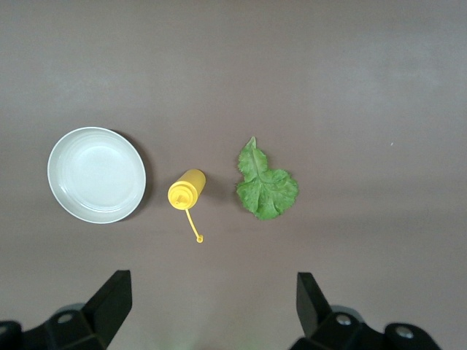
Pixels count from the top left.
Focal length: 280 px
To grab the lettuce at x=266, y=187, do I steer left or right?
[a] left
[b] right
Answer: [b]
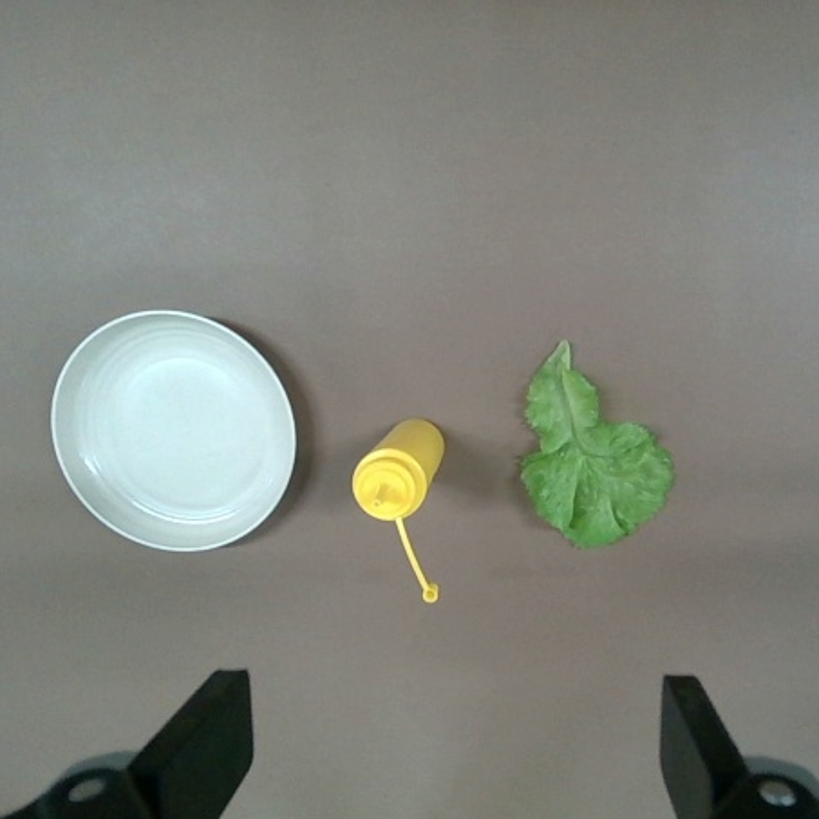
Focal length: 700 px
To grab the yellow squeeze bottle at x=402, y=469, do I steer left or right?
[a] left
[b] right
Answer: [a]
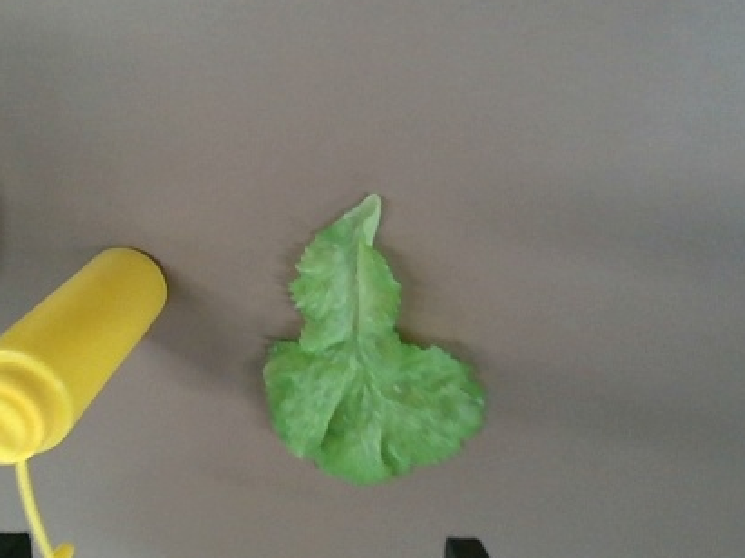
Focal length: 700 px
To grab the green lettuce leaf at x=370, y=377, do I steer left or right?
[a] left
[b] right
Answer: [b]
